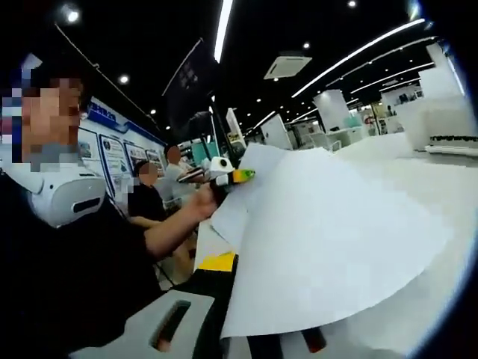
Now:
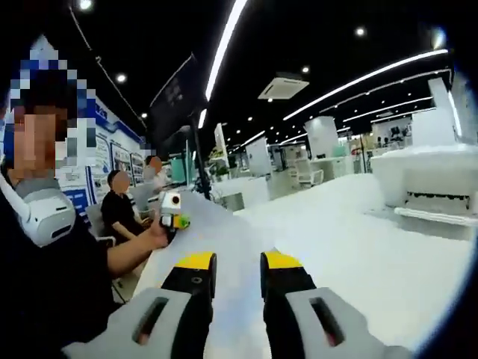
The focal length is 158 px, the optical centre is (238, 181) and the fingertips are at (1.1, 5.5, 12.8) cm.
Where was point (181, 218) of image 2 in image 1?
[242, 170]
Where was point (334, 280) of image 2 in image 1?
[414, 202]
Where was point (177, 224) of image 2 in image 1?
[238, 178]
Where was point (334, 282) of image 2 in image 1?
[415, 202]
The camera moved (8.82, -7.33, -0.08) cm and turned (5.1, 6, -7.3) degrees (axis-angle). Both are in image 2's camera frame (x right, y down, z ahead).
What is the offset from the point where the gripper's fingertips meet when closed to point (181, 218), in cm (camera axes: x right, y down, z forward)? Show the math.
In image 1: (242, 170)
Lens distortion: too large to triangulate
Depth by eye ~ 32.6 cm
Right of the camera ~ -12.6 cm
Down from the camera ~ 8.0 cm
From the fingertips = (right, down, depth) - fingertips = (-12.6, 8.0, 32.6) - (1.1, 5.5, 12.8) = (-13.7, 2.5, 19.8) cm
Would the fingertips close on that exact spot? no
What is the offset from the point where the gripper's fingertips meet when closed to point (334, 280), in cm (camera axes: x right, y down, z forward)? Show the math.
In image 1: (414, 202)
Lens distortion: too large to triangulate
Depth by eye ~ 16.6 cm
Right of the camera ~ 14.3 cm
Down from the camera ~ 14.7 cm
From the fingertips = (right, down, depth) - fingertips = (14.3, 14.7, 16.6) - (1.1, 5.5, 12.8) = (13.2, 9.2, 3.8) cm
Would the fingertips close on that exact spot? no
